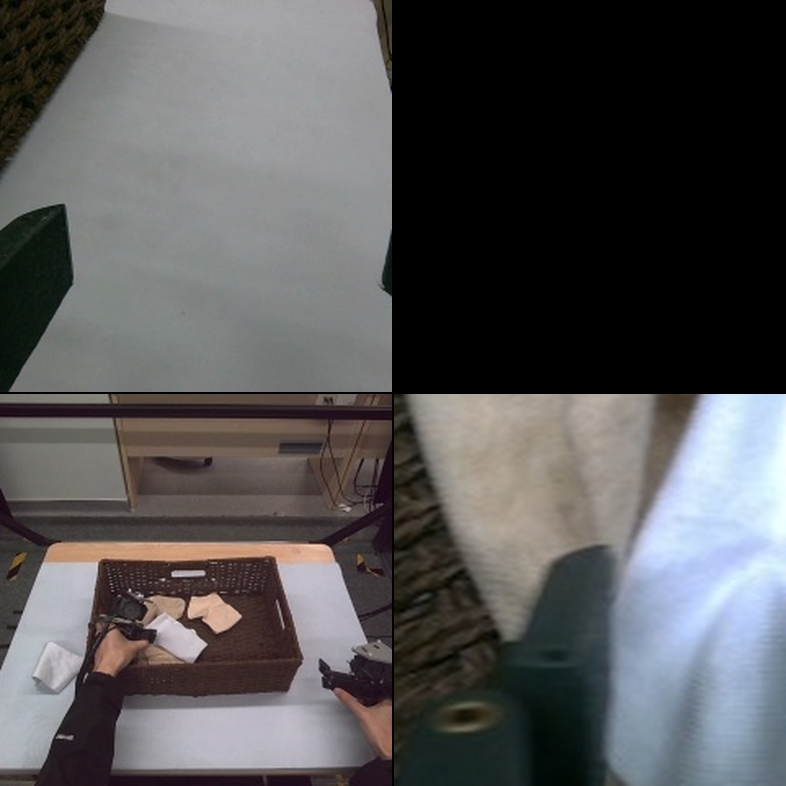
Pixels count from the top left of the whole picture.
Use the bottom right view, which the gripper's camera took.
From where the picture was taken, the spot at column 771, row 411 is about 0.114 meters away.
For the spot at column 665, row 601 versus the spot at column 463, row 431, the deeper object is the spot at column 463, row 431.
The spot at column 427, row 736 lies at roughly 0.067 meters from the camera.
